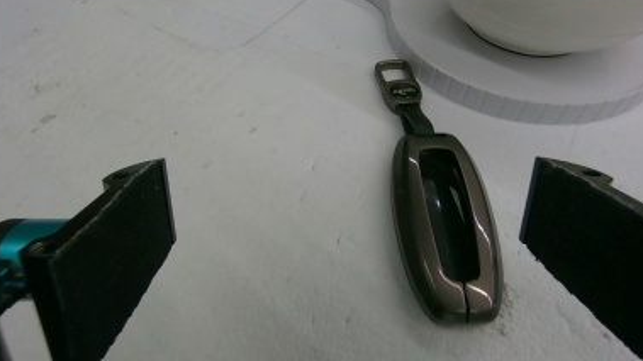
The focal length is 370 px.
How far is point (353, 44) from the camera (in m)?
0.251
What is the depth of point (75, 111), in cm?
22.2
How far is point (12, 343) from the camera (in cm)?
14.4
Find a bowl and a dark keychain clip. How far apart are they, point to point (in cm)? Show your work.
Bowl: pixel (548, 4), depth ≈ 16.6 cm
Dark keychain clip: pixel (448, 241), depth ≈ 15.3 cm
Gap across the image ≈ 11.7 cm
Depth gap = 16.6 - 15.3 = 1.3 cm
Straight-line distance = √(gap across the image² + depth gap²) = √(11.7² + 1.3²) = 11.8 cm
